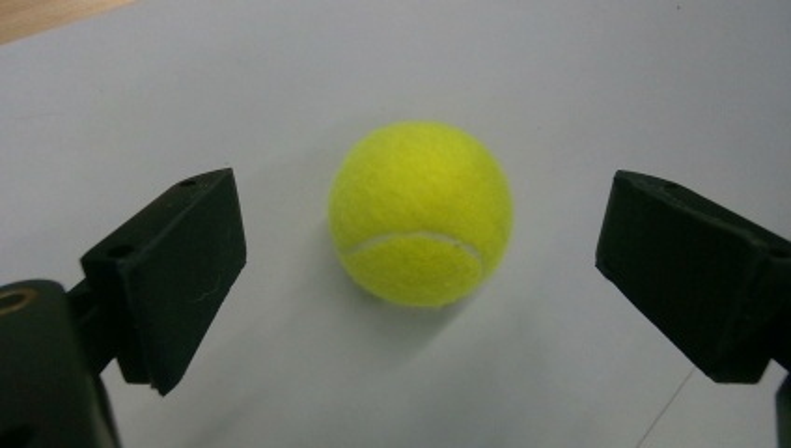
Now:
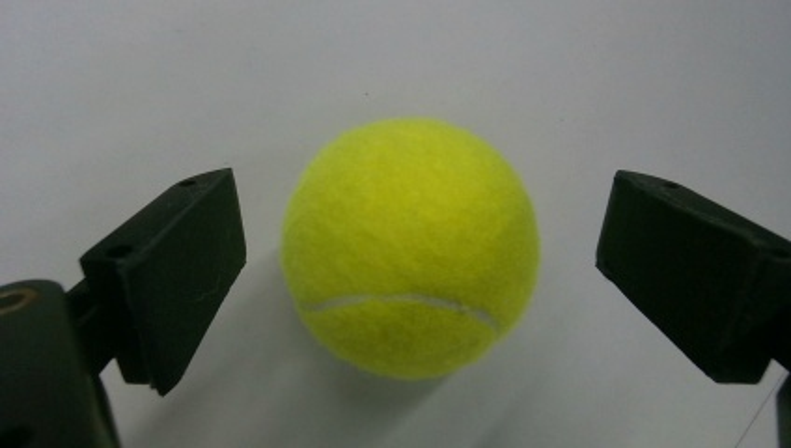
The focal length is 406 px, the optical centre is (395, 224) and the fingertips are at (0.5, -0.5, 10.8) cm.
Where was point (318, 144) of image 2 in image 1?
[345, 147]
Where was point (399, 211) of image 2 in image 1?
[414, 177]
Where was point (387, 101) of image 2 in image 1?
[397, 114]
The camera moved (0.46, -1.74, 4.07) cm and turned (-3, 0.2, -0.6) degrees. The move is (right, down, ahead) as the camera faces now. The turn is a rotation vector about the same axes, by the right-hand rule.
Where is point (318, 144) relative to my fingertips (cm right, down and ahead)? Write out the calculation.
Match in image 1: (345, 147)
Lens distortion: small
Corrected for the turn = (345, 147) rotated by (3, -0.2, 0.6) degrees = (344, 124)
Parallax in x = 344 − 318 = 26 px
Pixels from centre = 344 − 395 = -51 px
Depth = (focal length × move right − pixels from centre × move ahead) ÷ parallax = (406 × 0.46 − (-51) × 4.07) ÷ 26 = (186.76 − (-207.57)) ÷ 26 = 394.33 ÷ 26 = 15.2 cm
Right of the camera = (x − centre x) × depth ÷ focal length = (318 − 395) × 15.2 ÷ 406 = -2.9 cm
Down from the camera = (y − centre y) × depth ÷ focal length = (144 − 224) × 15.2 ÷ 406 = -3.0 cm
Offset = (right, down, depth) − fingertips = (-2.9, -3.0, 15.2) − (0.5, -0.5, 10.8) = (-3.4, -2.5, 4.4) cm
Between the fingers? no
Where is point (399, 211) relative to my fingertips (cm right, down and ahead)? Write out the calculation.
Match in image 1: (414, 177)
Lens distortion: small
Corrected for the turn = (414, 177) rotated by (3, -0.2, 0.6) degrees = (413, 156)
Parallax in y = 156 − 211 = -55 px
Pixels from centre = 156 − 224 = -68 px
Depth = (focal length × move down − pixels from centre × move ahead) ÷ parallax = (406 × (-1.74) − (-68) × 4.07) ÷ (-55) = (-706.44 − (-276.76)) ÷ (-55) = -429.68 ÷ (-55) = 7.8 cm
Right of the camera = (x − centre x) × depth ÷ focal length = (399 − 395) × 7.8 ÷ 406 = 0.1 cm
Down from the camera = (y − centre y) × depth ÷ focal length = (211 − 224) × 7.8 ÷ 406 = -0.2 cm
Offset = (right, down, depth) − fingertips = (0.1, -0.2, 7.8) − (0.5, -0.5, 10.8) = (-0.4, 0.3, -3.0) cm
Between the fingers? maybe
